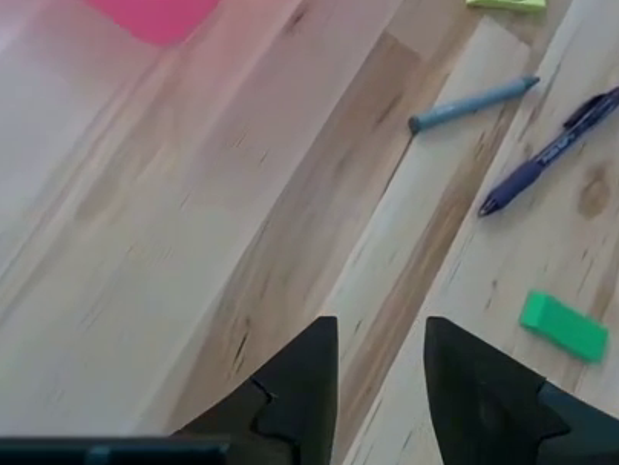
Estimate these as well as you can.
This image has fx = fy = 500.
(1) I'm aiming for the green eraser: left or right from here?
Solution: Right
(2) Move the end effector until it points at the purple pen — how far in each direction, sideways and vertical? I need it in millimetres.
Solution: Right 107 mm, up 16 mm
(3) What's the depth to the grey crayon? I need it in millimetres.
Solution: 275 mm
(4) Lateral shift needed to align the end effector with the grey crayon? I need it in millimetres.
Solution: Right 62 mm
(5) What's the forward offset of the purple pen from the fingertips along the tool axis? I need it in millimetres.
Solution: 185 mm
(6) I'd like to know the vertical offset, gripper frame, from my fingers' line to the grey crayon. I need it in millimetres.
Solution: Up 40 mm
